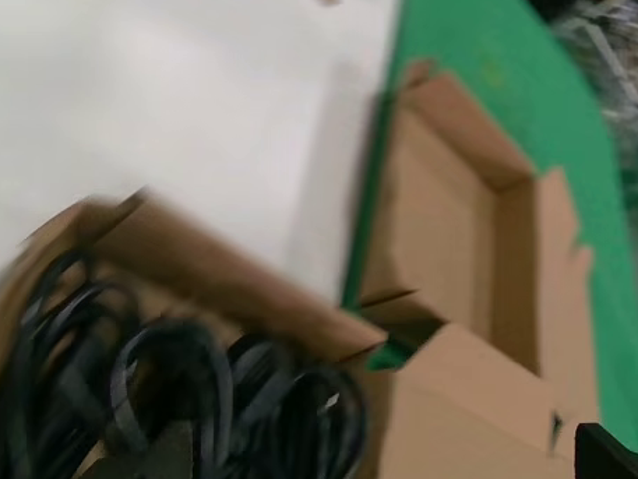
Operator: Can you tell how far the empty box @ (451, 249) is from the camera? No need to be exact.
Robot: roughly 0.52 meters
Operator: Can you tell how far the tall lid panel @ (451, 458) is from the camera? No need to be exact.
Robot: roughly 0.36 meters
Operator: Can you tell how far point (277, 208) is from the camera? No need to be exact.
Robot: roughly 0.39 meters
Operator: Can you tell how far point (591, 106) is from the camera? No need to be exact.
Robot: roughly 0.99 meters
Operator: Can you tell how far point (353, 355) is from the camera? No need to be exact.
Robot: roughly 0.35 meters
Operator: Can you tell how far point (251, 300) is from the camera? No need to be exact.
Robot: roughly 0.31 meters
